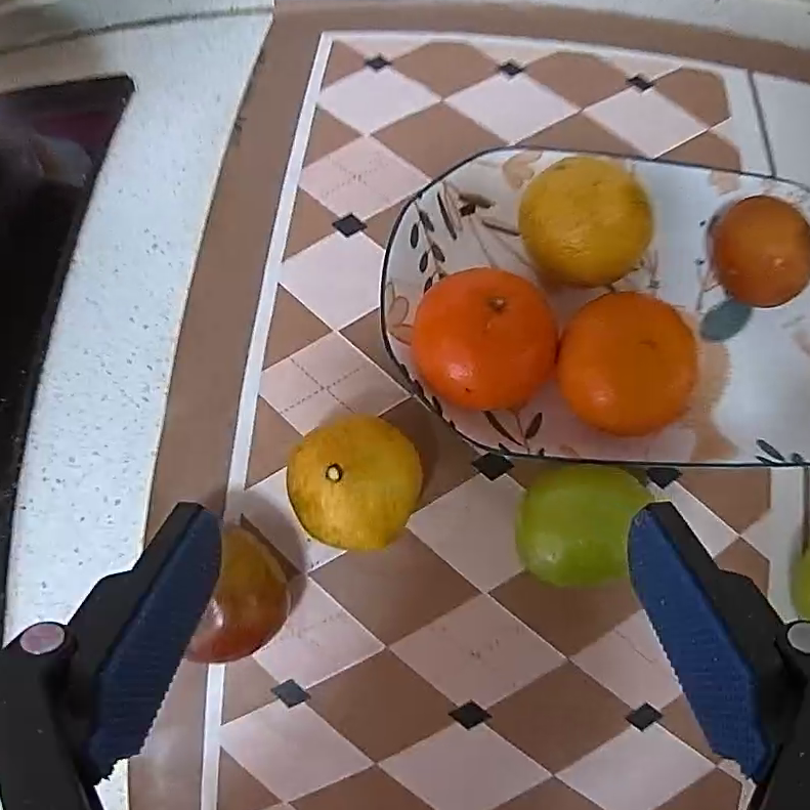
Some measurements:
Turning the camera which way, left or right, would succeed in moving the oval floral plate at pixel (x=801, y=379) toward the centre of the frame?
Right
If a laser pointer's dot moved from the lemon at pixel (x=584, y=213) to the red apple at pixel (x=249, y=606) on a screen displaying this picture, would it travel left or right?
Left
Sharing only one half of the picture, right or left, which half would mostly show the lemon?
Right
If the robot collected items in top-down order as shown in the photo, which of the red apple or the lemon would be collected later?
The red apple
